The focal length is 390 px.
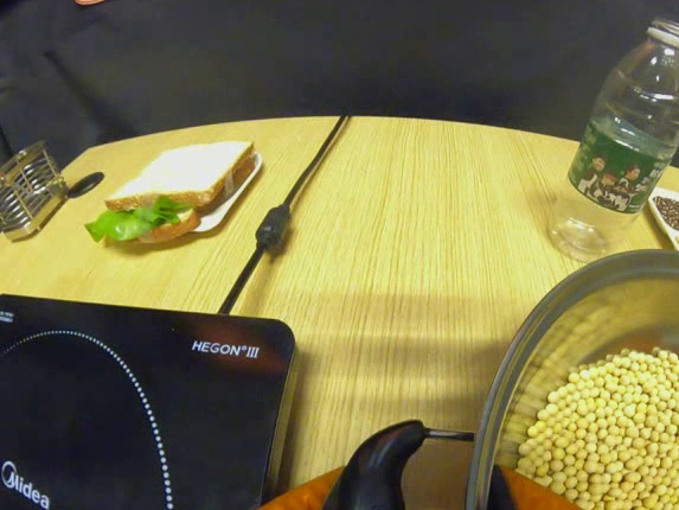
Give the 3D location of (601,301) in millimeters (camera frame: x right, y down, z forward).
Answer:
(116, 20, 138)

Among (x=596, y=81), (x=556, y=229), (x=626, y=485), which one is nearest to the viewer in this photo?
(x=626, y=485)

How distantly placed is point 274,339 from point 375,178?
0.716ft

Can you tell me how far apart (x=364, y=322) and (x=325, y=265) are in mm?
58

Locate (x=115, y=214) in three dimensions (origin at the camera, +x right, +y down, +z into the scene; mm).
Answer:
(-185, -46, 273)

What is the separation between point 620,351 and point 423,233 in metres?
0.163

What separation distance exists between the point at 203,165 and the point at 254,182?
0.055 m

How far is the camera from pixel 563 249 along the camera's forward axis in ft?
0.808

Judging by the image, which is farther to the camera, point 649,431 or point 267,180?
point 267,180

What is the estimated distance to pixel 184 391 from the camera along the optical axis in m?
0.141

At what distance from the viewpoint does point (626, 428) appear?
129 mm

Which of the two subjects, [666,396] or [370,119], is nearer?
[666,396]

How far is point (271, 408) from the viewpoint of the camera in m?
0.135

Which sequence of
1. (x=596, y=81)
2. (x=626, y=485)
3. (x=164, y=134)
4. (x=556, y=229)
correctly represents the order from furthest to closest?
(x=164, y=134) → (x=596, y=81) → (x=556, y=229) → (x=626, y=485)

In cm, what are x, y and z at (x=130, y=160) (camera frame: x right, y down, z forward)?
(-28.3, -15.4, 44.1)

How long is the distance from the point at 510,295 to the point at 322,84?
403mm

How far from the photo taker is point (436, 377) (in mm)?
182

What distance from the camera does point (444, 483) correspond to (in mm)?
139

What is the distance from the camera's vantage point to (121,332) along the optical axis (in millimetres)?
167

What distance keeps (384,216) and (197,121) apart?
1.335ft

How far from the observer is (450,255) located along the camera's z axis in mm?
252

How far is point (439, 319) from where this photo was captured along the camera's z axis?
211mm
